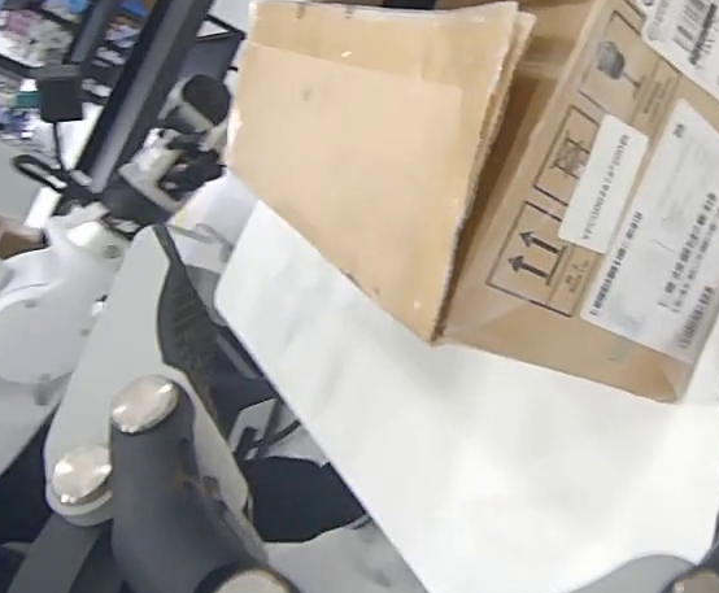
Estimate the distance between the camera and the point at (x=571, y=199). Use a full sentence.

Measured from the camera, the point at (x=571, y=199) is 22.4 cm away.

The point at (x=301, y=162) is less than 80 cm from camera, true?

yes

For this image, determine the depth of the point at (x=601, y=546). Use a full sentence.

Looking through the camera, the point at (x=601, y=546) is about 32.7 cm away.

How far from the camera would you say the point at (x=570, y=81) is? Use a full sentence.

The point at (x=570, y=81) has a depth from the camera of 20.1 cm.

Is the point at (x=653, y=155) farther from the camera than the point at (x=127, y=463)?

yes

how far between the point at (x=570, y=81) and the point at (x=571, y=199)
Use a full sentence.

The straight-line distance between the point at (x=570, y=81) and the point at (x=571, y=199) is 4.5 cm.

